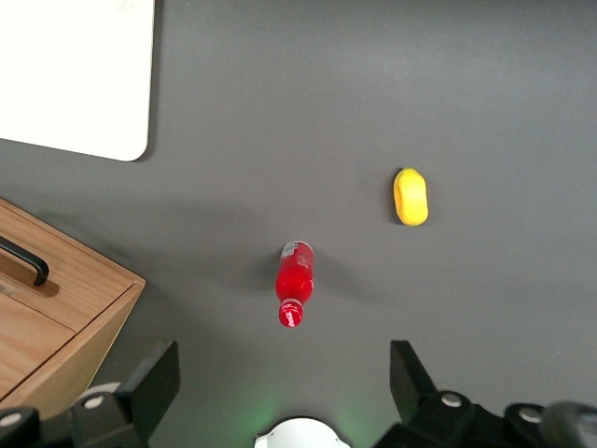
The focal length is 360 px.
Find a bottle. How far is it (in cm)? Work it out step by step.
Position in the image: (295, 273)
Opposite edges: (275, 283), (312, 284)
Size in the image = sqrt((312 - 275)**2 + (284 - 283)**2) = 37 px
Real size ~ 5.0 cm
Depth = focal length * real size / size in the image = 360 * 5.0 / 37 = 48.6 cm
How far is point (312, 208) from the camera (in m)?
0.567
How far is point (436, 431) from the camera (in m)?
0.080
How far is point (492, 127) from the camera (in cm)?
52.6
